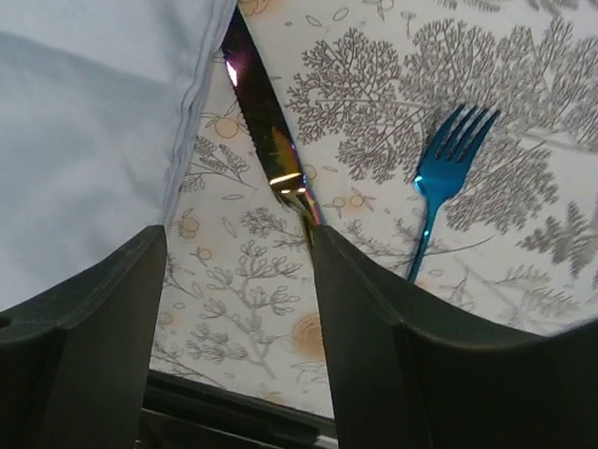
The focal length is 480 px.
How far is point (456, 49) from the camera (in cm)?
21.1
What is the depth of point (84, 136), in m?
0.243
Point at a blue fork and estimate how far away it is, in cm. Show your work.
Position in the image: (443, 168)
Edges: (415, 177), (452, 196)
Size in pixels = √((452 - 415)² + (196 - 177)²) = 42 px
Real size ≈ 2.1 cm
Distance = focal length × real size / size in pixels = 480 × 2.1 / 42 = 24.0 cm
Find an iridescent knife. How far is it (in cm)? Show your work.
Position in the image: (275, 149)
Edges: (251, 135), (285, 122)
Size in pixels = √((285 - 251)² + (135 - 122)²) = 36 px
Real size ≈ 1.8 cm
Distance = focal length × real size / size in pixels = 480 × 1.8 / 36 = 24.0 cm
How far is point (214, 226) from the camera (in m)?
0.261
